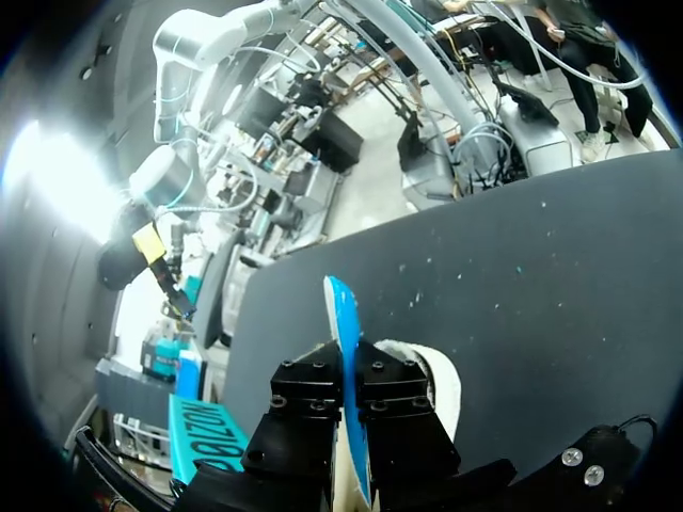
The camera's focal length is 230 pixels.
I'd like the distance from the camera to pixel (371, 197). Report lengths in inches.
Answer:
63.9 in
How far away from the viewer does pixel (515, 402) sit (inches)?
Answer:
4.0 in
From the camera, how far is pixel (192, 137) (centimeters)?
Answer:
44.5 cm
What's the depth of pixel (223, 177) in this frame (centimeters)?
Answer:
344.3 cm
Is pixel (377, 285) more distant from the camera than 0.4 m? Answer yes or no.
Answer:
no
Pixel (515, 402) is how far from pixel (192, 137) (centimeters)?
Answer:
78.9 cm
